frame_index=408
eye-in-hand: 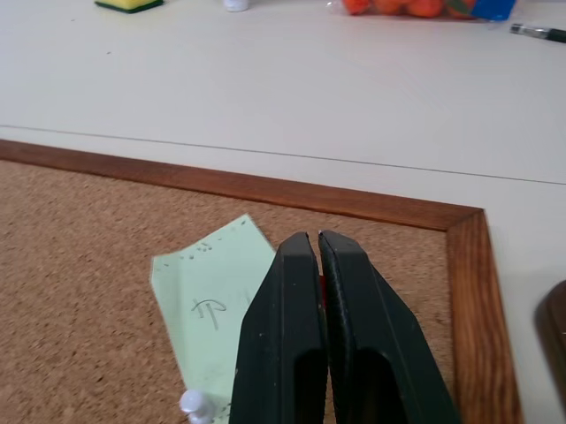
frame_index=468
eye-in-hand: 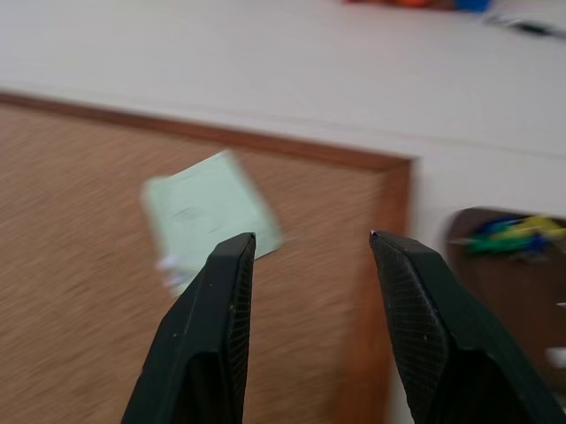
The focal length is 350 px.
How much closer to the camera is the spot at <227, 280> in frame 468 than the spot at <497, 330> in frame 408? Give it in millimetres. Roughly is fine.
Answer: 46mm
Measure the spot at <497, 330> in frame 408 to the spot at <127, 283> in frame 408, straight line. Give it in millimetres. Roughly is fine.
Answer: 140mm
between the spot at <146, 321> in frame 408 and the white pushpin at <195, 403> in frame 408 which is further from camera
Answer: the spot at <146, 321> in frame 408
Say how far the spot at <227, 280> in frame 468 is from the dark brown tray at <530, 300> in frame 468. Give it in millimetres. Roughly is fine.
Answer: 138mm
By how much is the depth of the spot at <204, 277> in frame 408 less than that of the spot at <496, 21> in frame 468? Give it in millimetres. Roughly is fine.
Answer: 282mm
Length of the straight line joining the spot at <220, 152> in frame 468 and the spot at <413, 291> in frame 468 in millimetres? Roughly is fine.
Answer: 169mm
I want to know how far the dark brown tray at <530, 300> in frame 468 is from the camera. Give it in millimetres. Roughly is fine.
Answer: 144mm
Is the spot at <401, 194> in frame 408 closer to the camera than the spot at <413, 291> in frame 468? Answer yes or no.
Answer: no
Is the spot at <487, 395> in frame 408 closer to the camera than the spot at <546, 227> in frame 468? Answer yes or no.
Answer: yes
